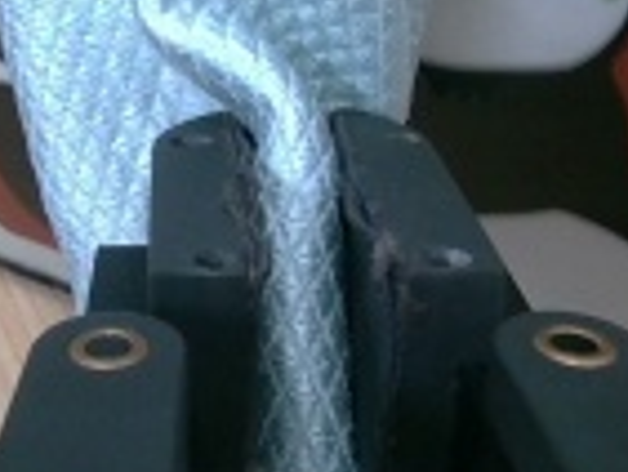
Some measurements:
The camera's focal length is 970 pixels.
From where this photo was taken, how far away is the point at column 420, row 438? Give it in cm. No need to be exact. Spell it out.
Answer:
eight centimetres
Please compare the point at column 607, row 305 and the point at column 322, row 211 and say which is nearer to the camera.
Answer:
the point at column 322, row 211
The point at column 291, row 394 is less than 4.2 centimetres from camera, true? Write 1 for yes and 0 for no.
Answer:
0
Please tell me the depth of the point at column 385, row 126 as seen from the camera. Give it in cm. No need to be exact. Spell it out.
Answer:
ten centimetres
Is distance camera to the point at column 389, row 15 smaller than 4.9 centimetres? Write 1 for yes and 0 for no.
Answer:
0
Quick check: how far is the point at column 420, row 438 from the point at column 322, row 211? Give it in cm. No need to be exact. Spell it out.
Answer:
two centimetres
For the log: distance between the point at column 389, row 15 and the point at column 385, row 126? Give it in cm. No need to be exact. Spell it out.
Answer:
one centimetre
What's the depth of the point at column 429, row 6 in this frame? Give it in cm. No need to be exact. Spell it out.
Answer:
ten centimetres
